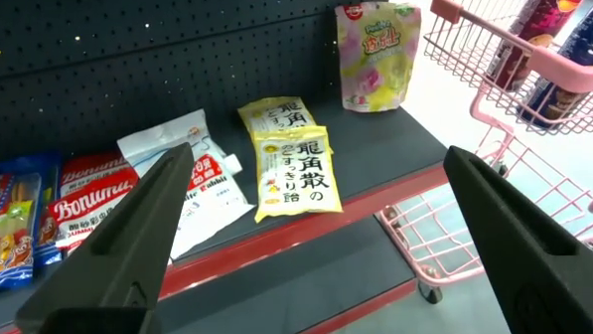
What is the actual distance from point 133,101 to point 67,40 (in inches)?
5.11

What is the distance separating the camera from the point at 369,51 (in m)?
0.611

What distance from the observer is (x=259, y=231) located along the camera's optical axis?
0.478m

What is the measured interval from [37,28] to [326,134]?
0.453m

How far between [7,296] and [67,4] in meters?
0.384

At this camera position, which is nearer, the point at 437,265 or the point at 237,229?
the point at 237,229

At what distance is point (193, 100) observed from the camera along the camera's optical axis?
2.010ft

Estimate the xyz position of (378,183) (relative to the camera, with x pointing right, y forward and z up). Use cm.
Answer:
(13.8, 54.5, -2.8)

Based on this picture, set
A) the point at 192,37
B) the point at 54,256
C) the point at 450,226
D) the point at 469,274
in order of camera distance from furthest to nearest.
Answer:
the point at 450,226, the point at 469,274, the point at 192,37, the point at 54,256

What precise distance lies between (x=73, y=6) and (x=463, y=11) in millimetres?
574

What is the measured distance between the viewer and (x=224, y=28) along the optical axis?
0.548 metres

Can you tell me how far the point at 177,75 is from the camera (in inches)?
22.29

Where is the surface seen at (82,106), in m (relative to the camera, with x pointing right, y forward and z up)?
(-0.350, 0.532, 0.098)

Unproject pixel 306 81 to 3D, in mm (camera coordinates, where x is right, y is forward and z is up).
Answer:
(21, 690, 180)

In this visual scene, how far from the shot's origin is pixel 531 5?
492mm

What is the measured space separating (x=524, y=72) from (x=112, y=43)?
65.1cm

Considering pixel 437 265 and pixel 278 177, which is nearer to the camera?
pixel 278 177

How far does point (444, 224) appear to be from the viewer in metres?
1.080

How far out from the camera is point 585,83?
0.403 metres

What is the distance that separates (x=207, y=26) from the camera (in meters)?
0.532

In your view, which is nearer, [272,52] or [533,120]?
[533,120]

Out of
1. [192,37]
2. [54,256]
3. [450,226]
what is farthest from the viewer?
[450,226]

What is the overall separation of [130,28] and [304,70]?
321 mm
